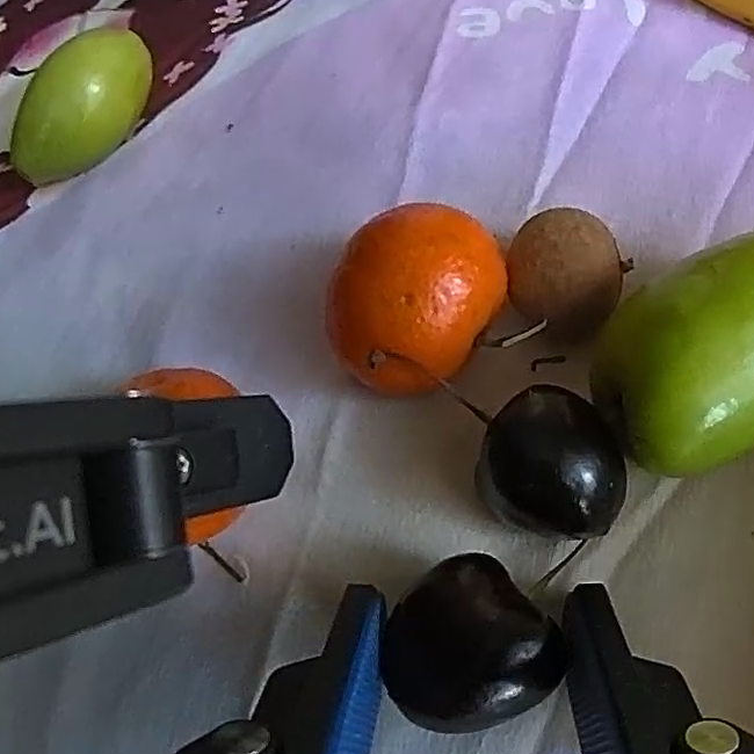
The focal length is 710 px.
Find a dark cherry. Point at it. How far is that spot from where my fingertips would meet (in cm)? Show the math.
Where the fingertips would meet: pixel (474, 614), depth ≈ 12.9 cm
Dark cherry: pixel (470, 654), depth ≈ 10.4 cm
Forward = object depth - fingertip depth = 10.4 - 12.9 = -2.5 cm
Right of the fingertips ≈ -0.1 cm
Down from the fingertips ≈ 0.0 cm
Straight-line distance = √(forward² + right² + down²) = √((-2.5)² + (-0.1)² + 0.0²) = 2.5 cm
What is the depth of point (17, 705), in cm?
12.5
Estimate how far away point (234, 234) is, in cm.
16.4
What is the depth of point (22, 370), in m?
0.16
